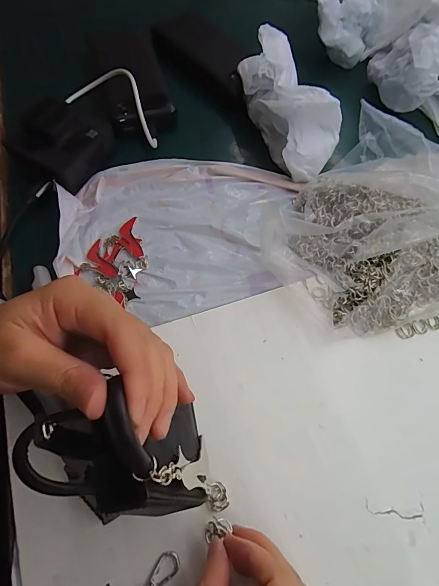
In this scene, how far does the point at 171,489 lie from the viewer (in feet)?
0.570

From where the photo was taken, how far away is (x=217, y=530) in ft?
0.696

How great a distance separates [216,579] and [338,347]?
0.599 feet

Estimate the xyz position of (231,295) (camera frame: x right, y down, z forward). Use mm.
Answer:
(11, 2, 302)

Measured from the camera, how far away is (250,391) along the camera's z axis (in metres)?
0.271

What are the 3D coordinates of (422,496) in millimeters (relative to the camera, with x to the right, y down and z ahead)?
(147, 148, 243)

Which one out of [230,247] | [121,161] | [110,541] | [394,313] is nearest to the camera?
[110,541]

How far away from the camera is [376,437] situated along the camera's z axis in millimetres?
259

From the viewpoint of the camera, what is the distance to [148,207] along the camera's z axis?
334 millimetres

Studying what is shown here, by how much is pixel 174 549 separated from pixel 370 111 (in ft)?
1.339

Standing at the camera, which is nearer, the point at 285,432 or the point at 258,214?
the point at 285,432

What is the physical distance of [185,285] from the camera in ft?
1.000

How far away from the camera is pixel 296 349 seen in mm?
285

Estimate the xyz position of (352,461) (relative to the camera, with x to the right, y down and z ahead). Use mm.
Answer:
(100, 126, 251)

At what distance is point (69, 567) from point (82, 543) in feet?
0.046

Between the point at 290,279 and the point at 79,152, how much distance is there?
0.761ft

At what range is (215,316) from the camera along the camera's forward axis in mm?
293

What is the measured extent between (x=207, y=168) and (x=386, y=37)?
273 mm

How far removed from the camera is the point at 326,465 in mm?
250

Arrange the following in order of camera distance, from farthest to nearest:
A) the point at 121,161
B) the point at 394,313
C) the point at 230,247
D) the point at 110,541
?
the point at 121,161
the point at 230,247
the point at 394,313
the point at 110,541

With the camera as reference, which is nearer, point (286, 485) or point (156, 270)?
point (286, 485)

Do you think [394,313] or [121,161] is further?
[121,161]

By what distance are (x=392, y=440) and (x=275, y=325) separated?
12.6 centimetres
